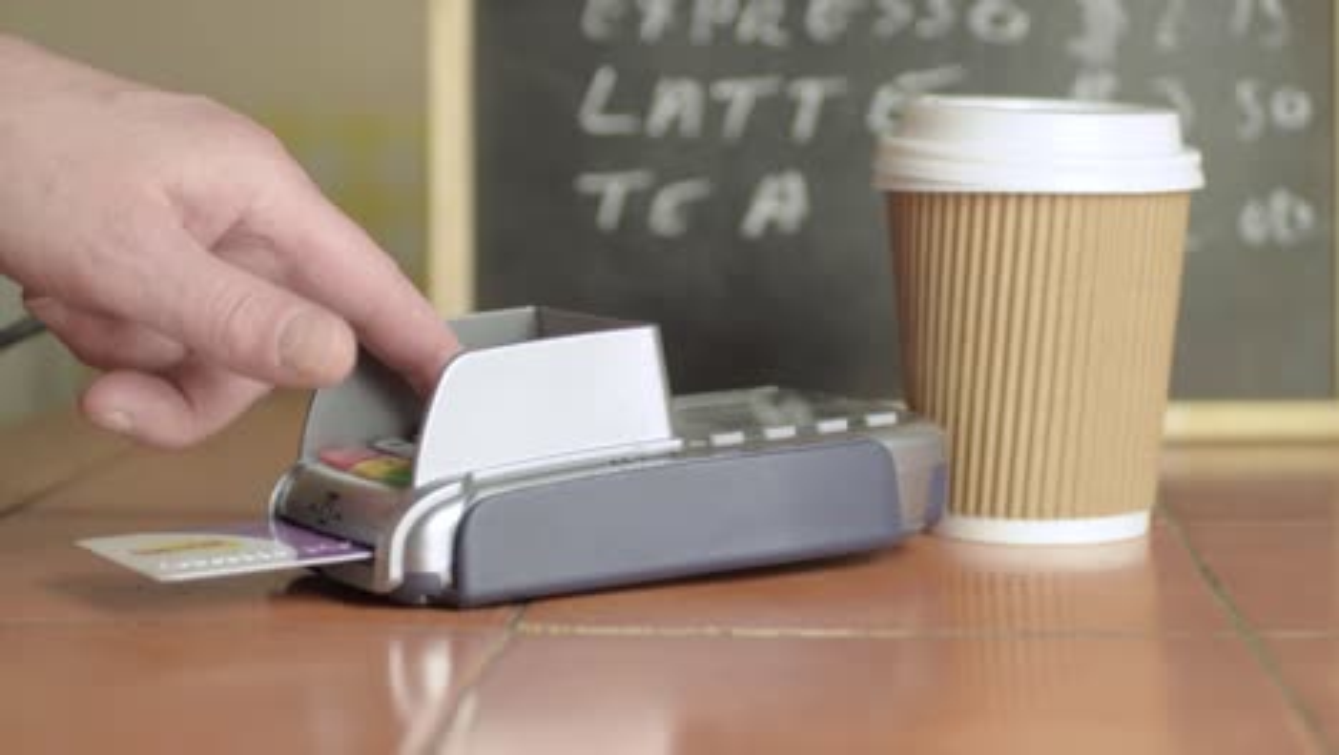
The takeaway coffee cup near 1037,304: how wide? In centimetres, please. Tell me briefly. Best guess: 7.4 cm.
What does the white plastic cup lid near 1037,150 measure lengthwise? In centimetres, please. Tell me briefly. About 8.4 cm, I think.
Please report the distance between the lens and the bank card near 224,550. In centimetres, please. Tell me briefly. Approximately 87.7 cm.
